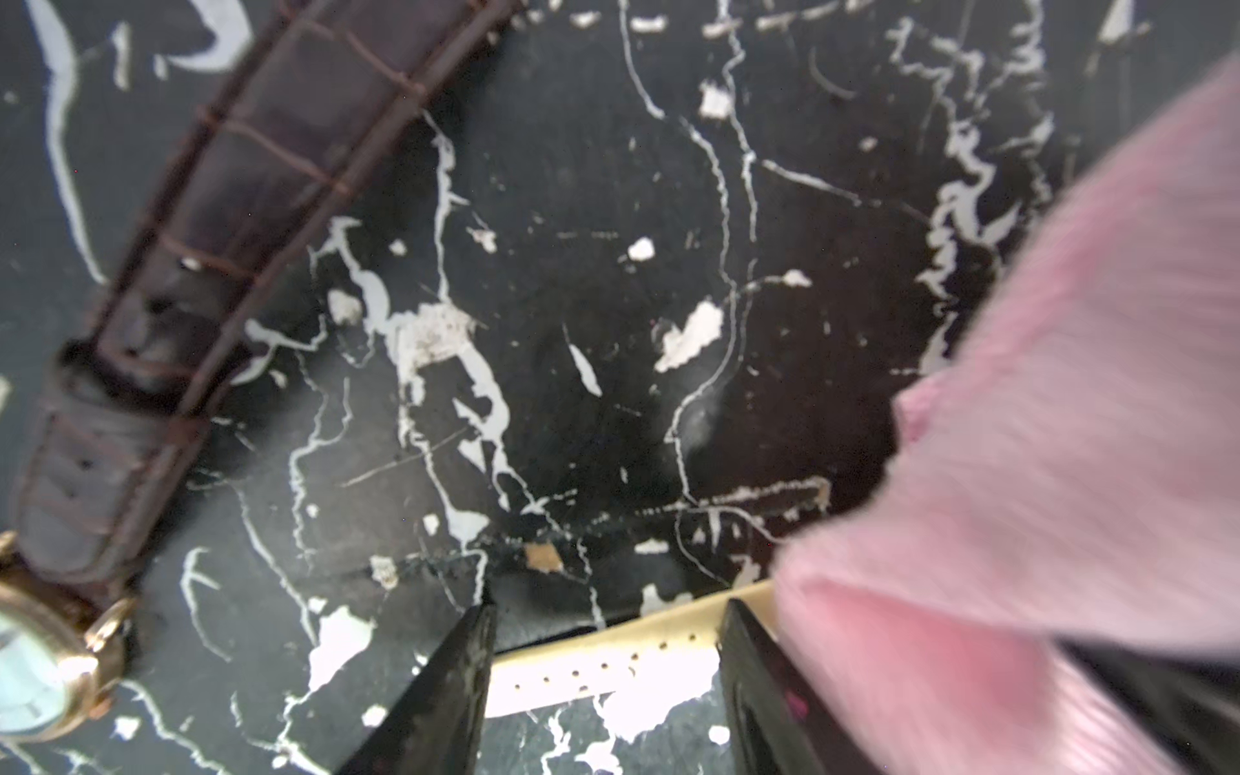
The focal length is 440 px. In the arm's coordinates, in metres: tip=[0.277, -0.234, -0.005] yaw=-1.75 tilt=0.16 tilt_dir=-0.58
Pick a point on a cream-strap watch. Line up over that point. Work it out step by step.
Cream-strap watch: at (604, 664)
Spot straight below the gripper: (611, 626)
Offset right in the image ≈ -0.002 m
Offset up in the image ≈ -0.008 m
Image right, in the arm's axes = (cos(yaw), sin(yaw)) = (cos(-1.75), sin(-1.75)) = (-0.178, -0.984)
Image up, in the arm's axes = (-sin(yaw), cos(yaw)) = (0.984, -0.178)
Move = offset right × image right + offset up × image up = -0.002 × (-0.178, -0.984) + (-0.008) × (0.984, -0.178) = (-0.008, 0.003) m
New position = tip + move = (0.277, -0.234) + (-0.008, 0.003) = (0.269, -0.231) m
Length of the move = √((-0.008)² + 0.003²) = 0.009 m
Already lined up (within 0.02 m)? 0.009 < 0.02, so yes
